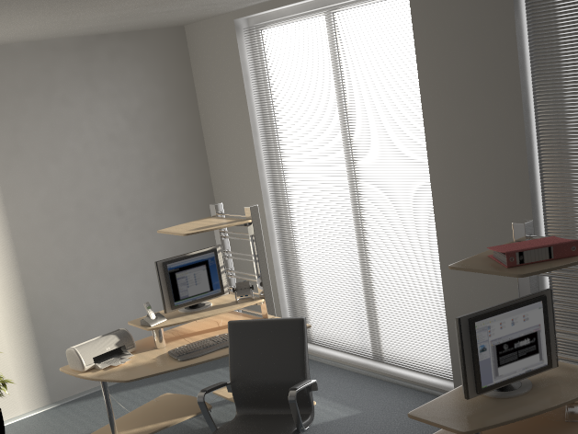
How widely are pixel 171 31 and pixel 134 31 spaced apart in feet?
1.19

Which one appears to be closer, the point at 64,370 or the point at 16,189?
the point at 64,370

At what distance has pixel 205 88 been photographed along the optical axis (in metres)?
7.45

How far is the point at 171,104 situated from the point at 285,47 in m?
1.32

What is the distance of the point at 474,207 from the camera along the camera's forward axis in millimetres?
5241

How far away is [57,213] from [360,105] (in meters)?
2.73

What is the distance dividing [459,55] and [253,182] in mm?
2610

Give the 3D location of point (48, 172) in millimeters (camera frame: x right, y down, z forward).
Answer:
(-1993, -367, 6782)

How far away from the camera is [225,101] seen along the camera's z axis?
7240 millimetres

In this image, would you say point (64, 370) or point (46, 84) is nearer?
point (64, 370)

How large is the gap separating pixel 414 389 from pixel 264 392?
1716mm

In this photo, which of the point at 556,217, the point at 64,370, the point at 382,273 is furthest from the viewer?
the point at 382,273

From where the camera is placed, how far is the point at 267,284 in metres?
5.87

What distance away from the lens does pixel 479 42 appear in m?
4.94

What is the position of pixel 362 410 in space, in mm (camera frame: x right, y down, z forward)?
(531, 1398, 5823)

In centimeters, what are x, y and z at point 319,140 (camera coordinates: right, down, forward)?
(24, -60, 644)

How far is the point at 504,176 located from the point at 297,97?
7.42 feet

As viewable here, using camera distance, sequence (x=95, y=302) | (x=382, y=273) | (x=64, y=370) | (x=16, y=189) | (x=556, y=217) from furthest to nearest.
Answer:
(x=95, y=302) > (x=16, y=189) > (x=382, y=273) > (x=64, y=370) > (x=556, y=217)

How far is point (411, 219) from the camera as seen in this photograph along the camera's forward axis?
5837 millimetres

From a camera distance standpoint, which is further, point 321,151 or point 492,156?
point 321,151

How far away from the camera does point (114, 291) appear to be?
23.6 feet

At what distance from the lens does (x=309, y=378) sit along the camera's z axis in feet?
15.4

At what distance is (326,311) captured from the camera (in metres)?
6.86
